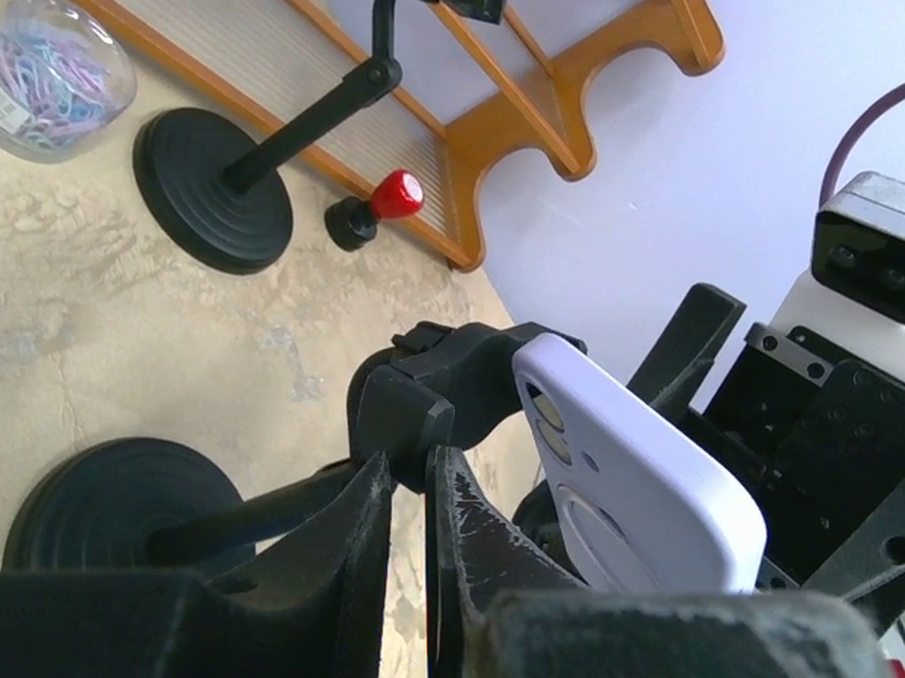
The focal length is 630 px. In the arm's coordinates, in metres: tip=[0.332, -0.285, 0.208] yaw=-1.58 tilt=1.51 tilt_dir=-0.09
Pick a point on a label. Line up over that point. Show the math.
Label: pixel (10, 116)
Where the gripper would land: (34, 606)
Gap right in the image ~ -0.098 m
Gap up in the image ~ 0.193 m
Image right, in the arm's axes = (cos(yaw), sin(yaw)) = (cos(-1.58), sin(-1.58)) = (-0.009, -1.000)
Image up, in the arm's axes = (-sin(yaw), cos(yaw)) = (1.000, -0.009)
Move = gap right * image right + gap up * image up = -0.098 * (-0.009, -1.000) + 0.193 * (1.000, -0.009) = (0.194, 0.096) m
Target = tip + move = (0.332, -0.285) + (0.194, 0.096) = (0.526, -0.189) m
Length of the move = sqrt(0.194**2 + 0.096**2) = 0.216 m
Lined up already (within 0.02 m)? 0.216 >= 0.02, so no
